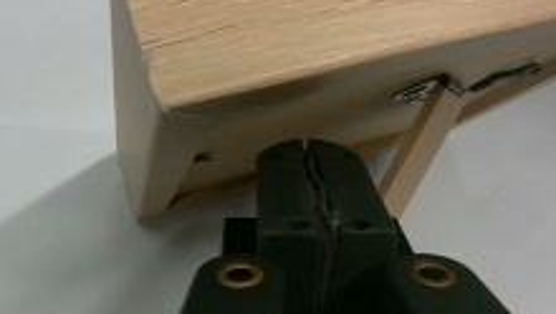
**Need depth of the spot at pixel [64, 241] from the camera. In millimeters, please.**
170 millimeters

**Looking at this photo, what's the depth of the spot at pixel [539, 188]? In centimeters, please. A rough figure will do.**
21 centimeters

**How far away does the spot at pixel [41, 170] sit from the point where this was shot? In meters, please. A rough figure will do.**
0.18 meters

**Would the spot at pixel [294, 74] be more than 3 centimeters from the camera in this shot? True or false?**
true

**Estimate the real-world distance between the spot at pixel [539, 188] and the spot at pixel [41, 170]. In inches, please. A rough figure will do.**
7 inches

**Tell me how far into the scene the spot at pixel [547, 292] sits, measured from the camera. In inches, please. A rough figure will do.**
7 inches

